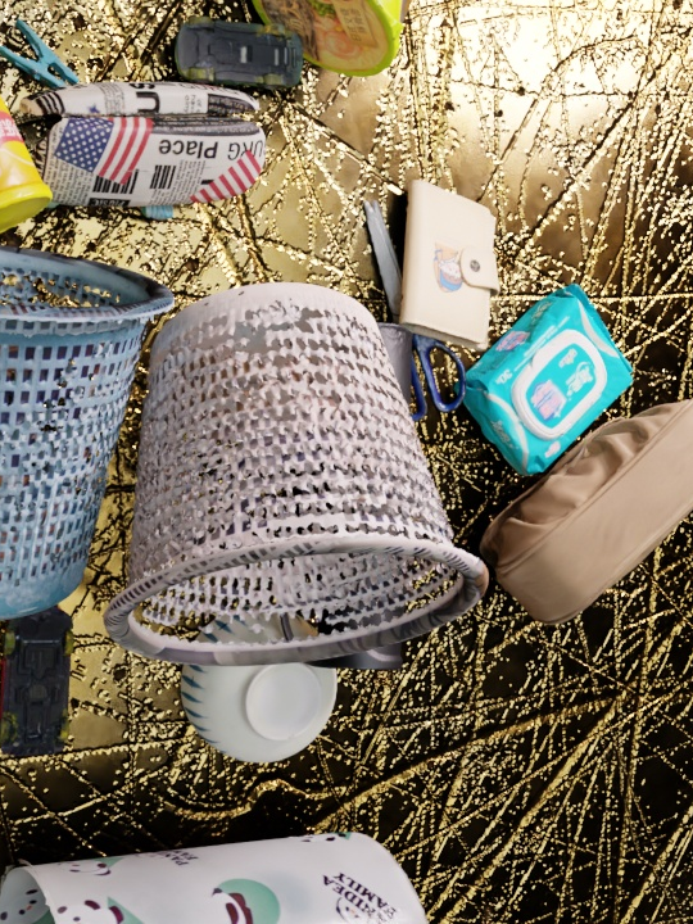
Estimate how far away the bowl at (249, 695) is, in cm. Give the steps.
Edge pixels: (180, 689), (337, 689)
Real span across the view ≈ 11.5 cm
Span in the image = 337 - 180 = 157 px
Focal length ≈ 1180 px
Distance = focal length · real span / span in the image = 1180 · 11.5 / 157 = 86.4 cm
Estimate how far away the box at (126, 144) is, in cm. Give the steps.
Edge pixels: (17, 109), (257, 109)
Real span across the view ≈ 15.9 cm
Span in the image = 257 - 17 = 240 px
Distance = focal length · real span / span in the image = 1180 · 15.9 / 240 = 78.2 cm
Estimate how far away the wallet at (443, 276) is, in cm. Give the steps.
Edge pixels: (455, 193), (445, 341)
Real span across the view ≈ 11.2 cm
Span in the image = √((455 - 445)² + (341 - 193)²) = 148 px
Distance = focal length · real span / span in the image = 1180 · 11.2 / 148 = 89.3 cm
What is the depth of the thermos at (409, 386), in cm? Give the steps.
Edge pixels: (411, 333), (347, 669)
Real span across the view ≈ 24.3 cm
Span in the image = √((411 - 347)² + (669 - 333)²) = 342 px
Distance = focal length · real span / span in the image = 1180 · 24.3 / 342 = 83.8 cm
